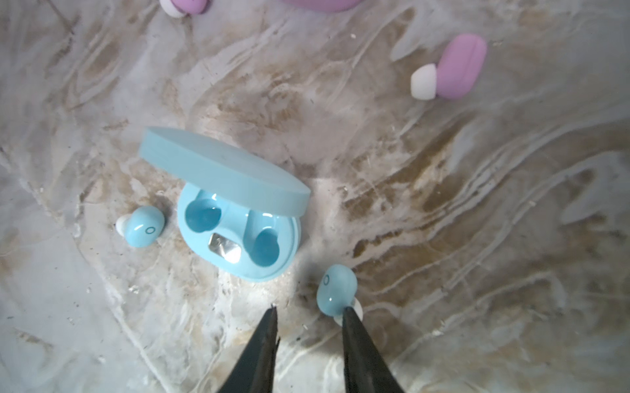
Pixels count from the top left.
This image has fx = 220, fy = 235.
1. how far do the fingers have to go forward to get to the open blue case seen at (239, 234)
0.7 inches.
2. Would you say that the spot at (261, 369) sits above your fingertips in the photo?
No.
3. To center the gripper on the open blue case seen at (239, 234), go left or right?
Left.
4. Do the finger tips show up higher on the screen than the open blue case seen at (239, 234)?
No.
